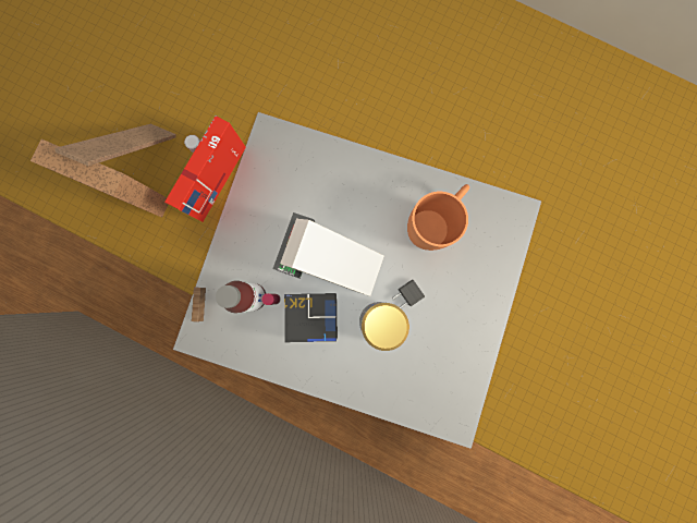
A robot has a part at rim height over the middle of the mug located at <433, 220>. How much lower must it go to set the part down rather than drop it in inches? 4 inches
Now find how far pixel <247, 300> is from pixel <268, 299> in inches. 2 inches
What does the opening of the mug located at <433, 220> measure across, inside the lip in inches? 3 inches
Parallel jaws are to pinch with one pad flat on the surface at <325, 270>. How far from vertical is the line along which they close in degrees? 40 degrees
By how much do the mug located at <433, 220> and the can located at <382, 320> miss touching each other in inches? 4 inches
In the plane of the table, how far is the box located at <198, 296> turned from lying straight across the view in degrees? 88 degrees
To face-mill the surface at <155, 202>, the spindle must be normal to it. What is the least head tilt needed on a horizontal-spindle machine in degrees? 0 degrees
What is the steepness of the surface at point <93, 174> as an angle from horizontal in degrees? 0 degrees
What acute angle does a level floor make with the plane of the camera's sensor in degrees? 5 degrees
